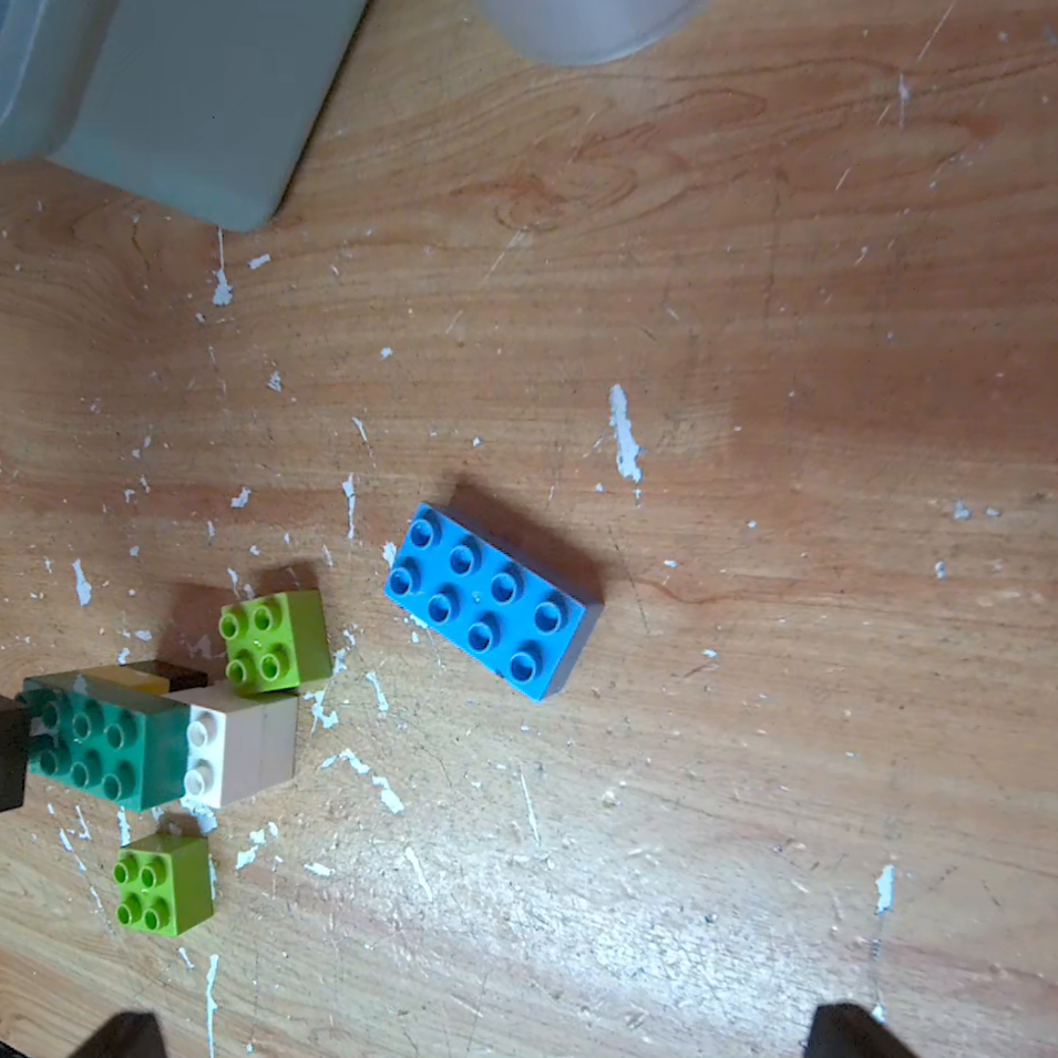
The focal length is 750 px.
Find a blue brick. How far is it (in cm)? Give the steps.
Pixel: (503, 615)
Opposite edges: (397, 553), (576, 657)
Span in pixels = √((576 − 397)² + (657 − 553)²) = 207 px
Physical span ≈ 6.6 cm
Distance = focal length × physical span / span in pixels = 750 × 6.6 / 207 = 23.9 cm
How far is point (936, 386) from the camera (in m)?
0.19
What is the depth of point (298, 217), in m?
0.28
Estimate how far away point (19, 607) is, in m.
0.36
